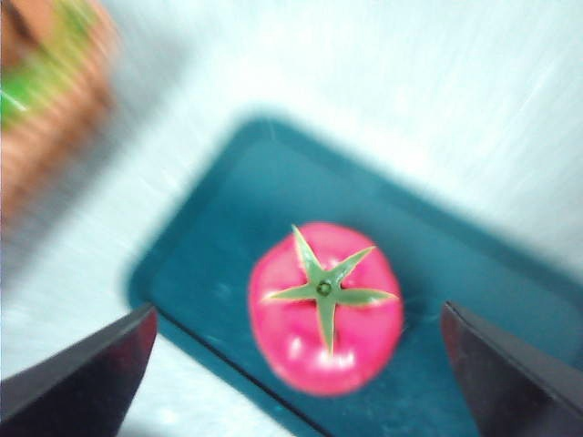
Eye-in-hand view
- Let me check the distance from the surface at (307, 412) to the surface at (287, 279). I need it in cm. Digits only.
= 9.3
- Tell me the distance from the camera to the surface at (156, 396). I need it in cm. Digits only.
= 25.0
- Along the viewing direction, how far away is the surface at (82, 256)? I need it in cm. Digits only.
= 28.2
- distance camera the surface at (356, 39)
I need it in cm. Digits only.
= 31.0
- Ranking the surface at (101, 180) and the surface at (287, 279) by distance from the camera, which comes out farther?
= surface at (101, 180)
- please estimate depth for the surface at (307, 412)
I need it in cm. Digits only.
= 23.4
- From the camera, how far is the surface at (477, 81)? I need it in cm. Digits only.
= 29.0
